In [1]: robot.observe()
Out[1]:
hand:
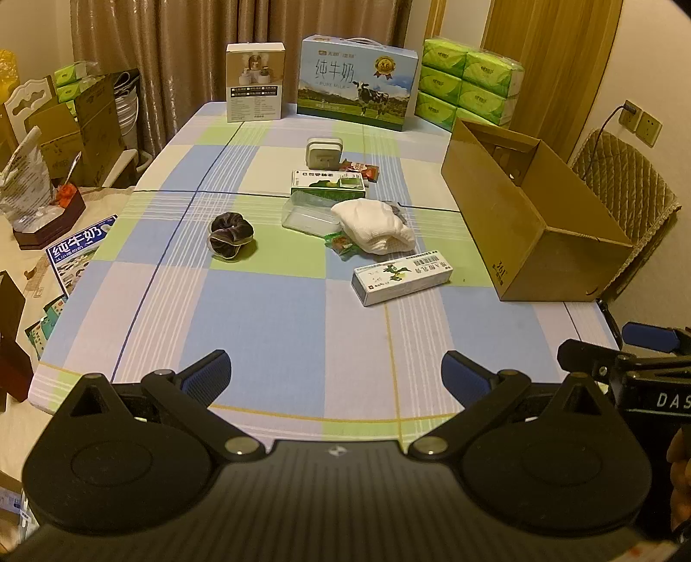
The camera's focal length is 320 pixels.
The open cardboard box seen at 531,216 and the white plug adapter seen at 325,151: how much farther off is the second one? 201 mm
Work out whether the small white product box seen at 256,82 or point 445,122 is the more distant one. Point 445,122
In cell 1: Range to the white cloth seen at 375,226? 400 mm
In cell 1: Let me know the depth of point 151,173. 516 mm
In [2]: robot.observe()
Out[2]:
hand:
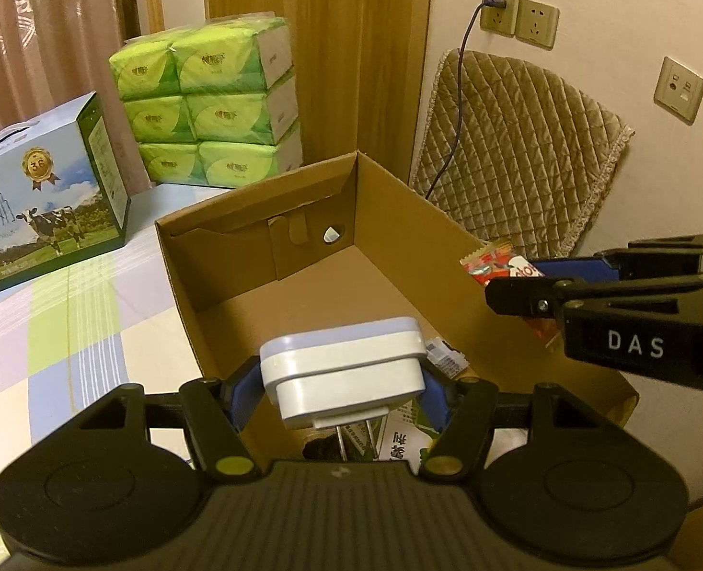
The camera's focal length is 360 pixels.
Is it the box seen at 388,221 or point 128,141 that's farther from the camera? Point 128,141
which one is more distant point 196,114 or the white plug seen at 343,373 Point 196,114
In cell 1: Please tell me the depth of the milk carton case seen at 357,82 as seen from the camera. 661 mm
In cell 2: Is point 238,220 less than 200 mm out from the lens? No
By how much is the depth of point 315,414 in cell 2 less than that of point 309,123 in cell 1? 591 mm
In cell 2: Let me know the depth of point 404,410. 239 mm
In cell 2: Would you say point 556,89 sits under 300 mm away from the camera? No
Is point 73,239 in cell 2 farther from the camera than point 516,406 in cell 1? Yes
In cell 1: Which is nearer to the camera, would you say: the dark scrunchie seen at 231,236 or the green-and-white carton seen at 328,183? The dark scrunchie
